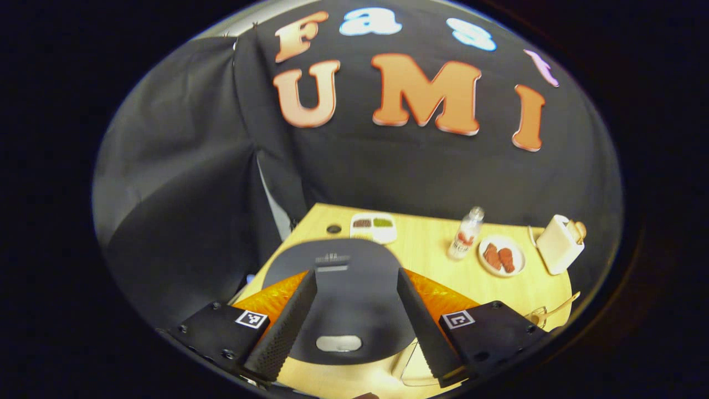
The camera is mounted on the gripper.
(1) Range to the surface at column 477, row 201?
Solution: Approximately 57.8 centimetres.
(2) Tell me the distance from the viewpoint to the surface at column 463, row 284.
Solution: Approximately 37.5 centimetres.
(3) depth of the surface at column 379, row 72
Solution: Approximately 41.8 centimetres.
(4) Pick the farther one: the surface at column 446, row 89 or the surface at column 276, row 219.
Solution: The surface at column 276, row 219.
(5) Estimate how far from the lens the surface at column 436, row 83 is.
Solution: Approximately 37.9 centimetres.
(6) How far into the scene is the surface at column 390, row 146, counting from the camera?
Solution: Approximately 58.1 centimetres.
